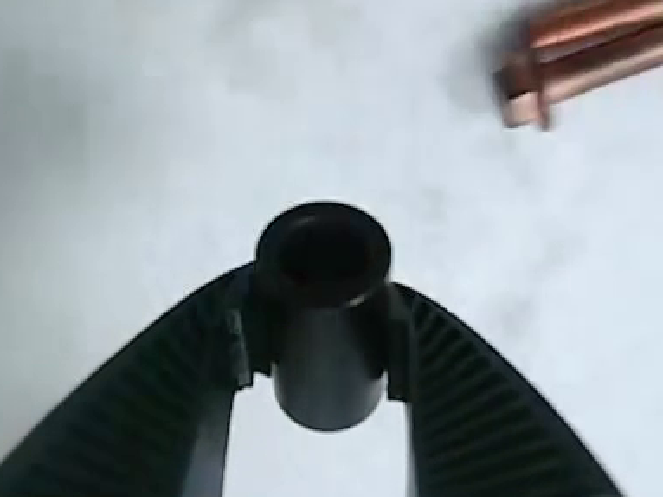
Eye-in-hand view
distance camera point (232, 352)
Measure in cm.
About 11.8 cm from the camera.
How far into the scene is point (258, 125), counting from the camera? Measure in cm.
I'd say 19.4 cm.
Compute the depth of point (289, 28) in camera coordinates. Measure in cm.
18.1 cm, roughly.
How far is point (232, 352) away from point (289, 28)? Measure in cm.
Roughly 9.2 cm in a straight line.
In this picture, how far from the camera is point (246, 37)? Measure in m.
Roughly 0.182 m from the viewpoint.
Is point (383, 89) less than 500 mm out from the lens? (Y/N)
Y
